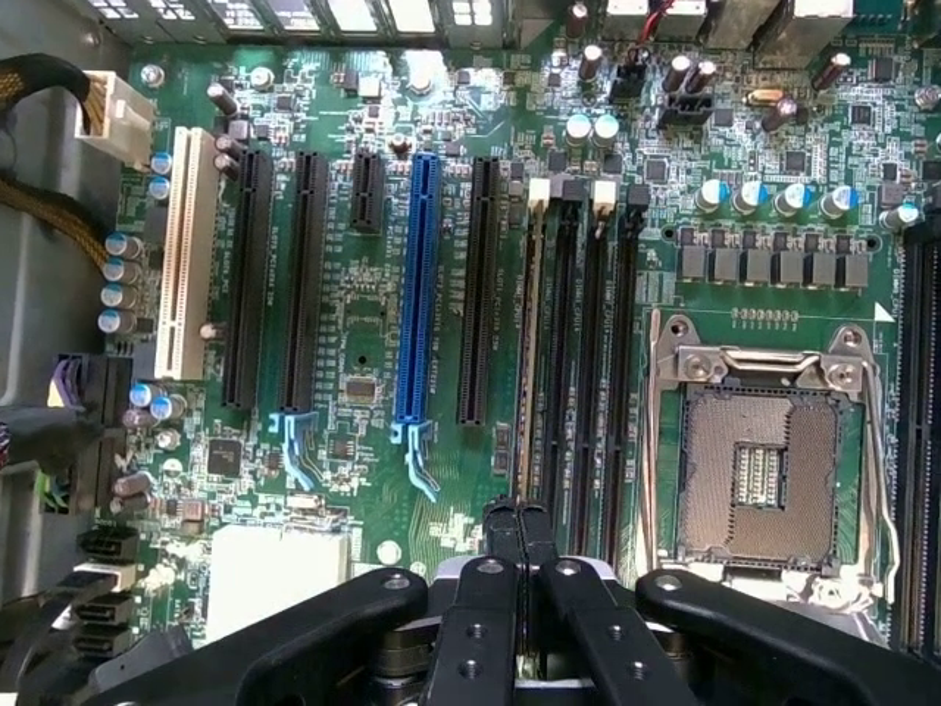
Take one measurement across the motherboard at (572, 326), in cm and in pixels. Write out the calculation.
Physical size ≈ 26.7 cm
Edges: (107, 331), (900, 324)
Apparent size = √((900 - 107)² + (331 - 324)²) = 793 px
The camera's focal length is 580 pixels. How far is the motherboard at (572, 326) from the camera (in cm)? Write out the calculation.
Depth = focal length · physical size / apparent size = 580 · 26.7 / 793 = 19.5 cm
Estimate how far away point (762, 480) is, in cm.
18.8
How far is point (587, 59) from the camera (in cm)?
18.9
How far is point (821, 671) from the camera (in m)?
0.078
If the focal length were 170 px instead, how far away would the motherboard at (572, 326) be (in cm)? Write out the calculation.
Depth = focal length · physical size / apparent size = 170 · 26.7 / 793 = 5.7 cm
